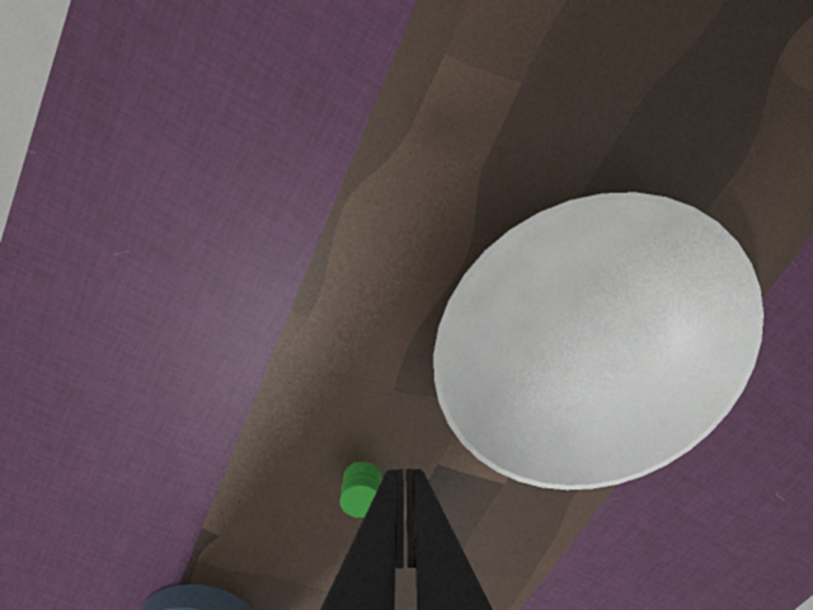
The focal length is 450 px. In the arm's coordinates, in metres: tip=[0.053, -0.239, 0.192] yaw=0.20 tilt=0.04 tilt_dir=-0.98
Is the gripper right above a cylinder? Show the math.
Cylinder: at (360, 488)
Spot straight below the gripper: (400, 348)
Offset right in the picture: about -0.025 m
Offset up in the picture: about -0.082 m
Picture right, in the arm's axes = (cos(yaw), sin(yaw)) = (cos(0.20), sin(0.20)) = (0.980, 0.199)
Picture up, in the arm's axes = (-sin(yaw), cos(yaw)) = (-0.199, 0.980)
Move = offset right * picture right + offset up * picture up = -0.025 * (0.980, 0.199) + (-0.082) * (-0.199, 0.980) = (-0.008, -0.085) m
New position = tip + move = (0.053, -0.239) + (-0.008, -0.085) = (0.045, -0.324) m
Length of the move = sqrt((-0.008)^2 + (-0.085)^2) = 0.085 m
Lined up (within 0.02 m)? 0.085 >= 0.02, so no
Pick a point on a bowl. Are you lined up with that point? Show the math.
Bowl: at (598, 341)
Spot straight below the gripper: (400, 348)
Offset right in the picture: about 0.113 m
Offset up in the picture: about 0.005 m
Picture right, in the arm's axes = (cos(yaw), sin(yaw)) = (cos(0.20), sin(0.20)) = (0.980, 0.199)
Picture up, in the arm's axes = (-sin(yaw), cos(yaw)) = (-0.199, 0.980)
Move = offset right * picture right + offset up * picture up = 0.113 * (0.980, 0.199) + 0.005 * (-0.199, 0.980) = (0.110, 0.027) m
New position = tip + move = (0.053, -0.239) + (0.110, 0.027) = (0.163, -0.212) m
Length of the move = sqrt(0.110^2 + 0.027^2) = 0.113 m
Lined up (within 0.02 m)? 0.113 >= 0.02, so no
